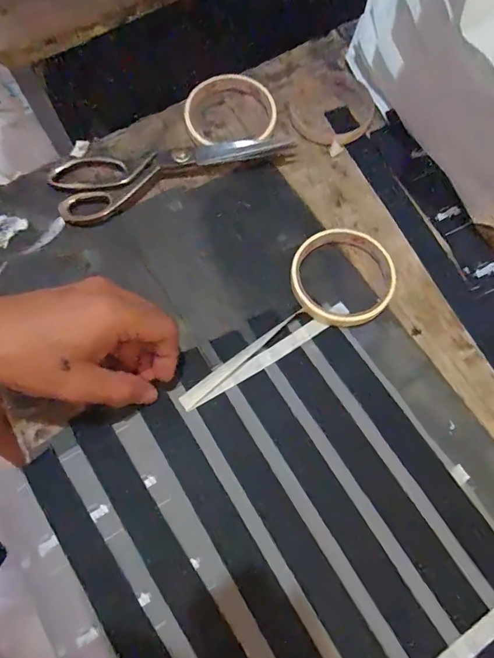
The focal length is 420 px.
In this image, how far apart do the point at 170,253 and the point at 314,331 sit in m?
0.15

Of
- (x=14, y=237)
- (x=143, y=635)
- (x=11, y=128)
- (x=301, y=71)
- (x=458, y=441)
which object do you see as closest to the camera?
(x=143, y=635)

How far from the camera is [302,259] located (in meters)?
0.37

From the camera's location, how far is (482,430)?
324 millimetres

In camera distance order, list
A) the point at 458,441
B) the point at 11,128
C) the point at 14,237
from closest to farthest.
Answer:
1. the point at 458,441
2. the point at 14,237
3. the point at 11,128

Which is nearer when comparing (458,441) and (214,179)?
(458,441)

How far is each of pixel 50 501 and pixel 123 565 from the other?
2.67 inches

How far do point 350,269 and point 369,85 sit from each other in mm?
218

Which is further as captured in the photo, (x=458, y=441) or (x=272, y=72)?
(x=272, y=72)

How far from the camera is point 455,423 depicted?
12.75 inches

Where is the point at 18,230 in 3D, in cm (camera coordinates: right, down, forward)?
(-20.6, -8.9, 38.1)

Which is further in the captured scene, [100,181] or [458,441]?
[100,181]

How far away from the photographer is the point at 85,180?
394mm

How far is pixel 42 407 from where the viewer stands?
1.051 feet

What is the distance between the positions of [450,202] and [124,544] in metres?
0.39

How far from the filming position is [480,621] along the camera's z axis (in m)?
0.28

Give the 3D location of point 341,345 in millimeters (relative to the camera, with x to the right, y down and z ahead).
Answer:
(77, 13, 348)

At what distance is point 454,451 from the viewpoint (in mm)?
319

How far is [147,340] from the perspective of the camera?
0.28 metres

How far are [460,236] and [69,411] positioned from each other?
0.36 m

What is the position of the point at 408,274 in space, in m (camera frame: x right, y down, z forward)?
(0.140, -0.047, 0.366)

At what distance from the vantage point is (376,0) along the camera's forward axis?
1.404ft

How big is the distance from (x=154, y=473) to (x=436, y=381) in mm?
227
